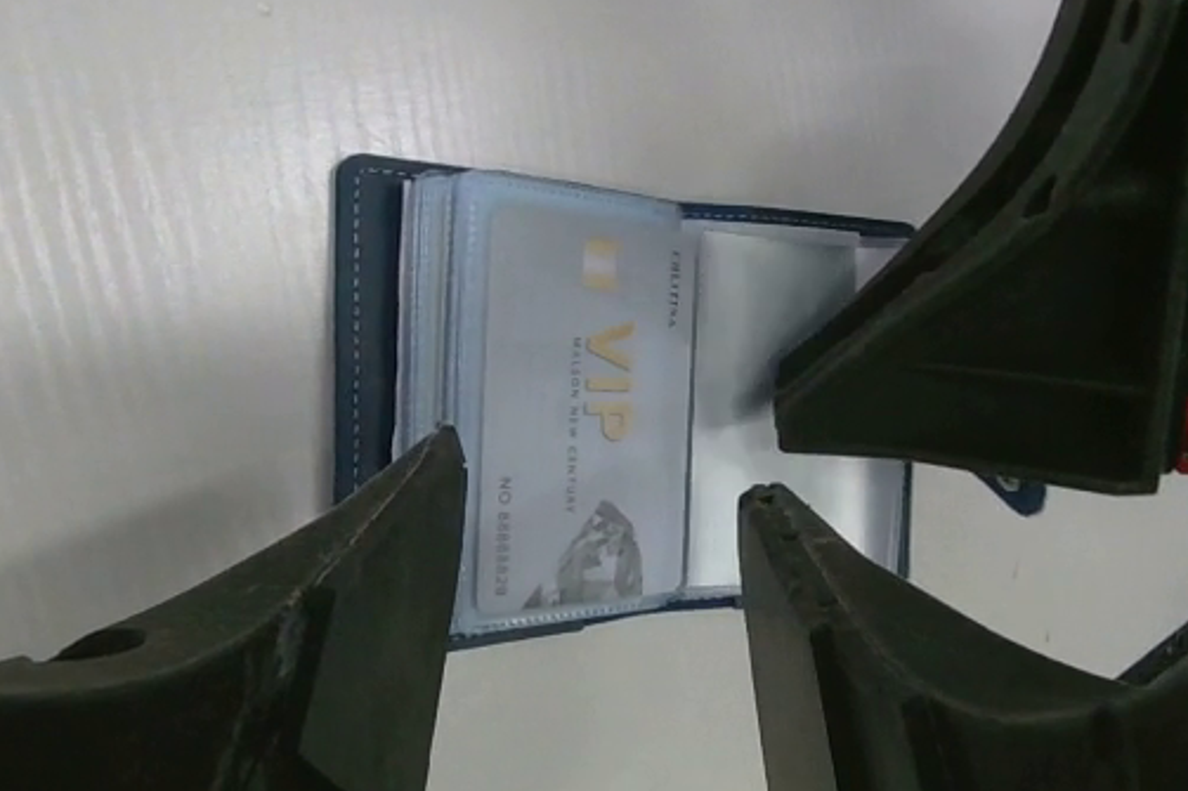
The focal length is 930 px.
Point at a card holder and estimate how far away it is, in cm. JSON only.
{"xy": [473, 277], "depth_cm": 18.7}
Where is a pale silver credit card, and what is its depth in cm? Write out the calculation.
Location: (586, 289)
Endpoints: (577, 604), (592, 210)
Apparent size = √((592 − 577)² + (604 − 210)²) = 394 px
Actual size ≈ 8.7 cm
Distance from the camera = focal length × actual size ÷ apparent size = 930 × 8.7 ÷ 394 = 20.5 cm
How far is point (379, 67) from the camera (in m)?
0.188
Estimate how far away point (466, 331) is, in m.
0.187
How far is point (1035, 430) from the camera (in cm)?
20.0
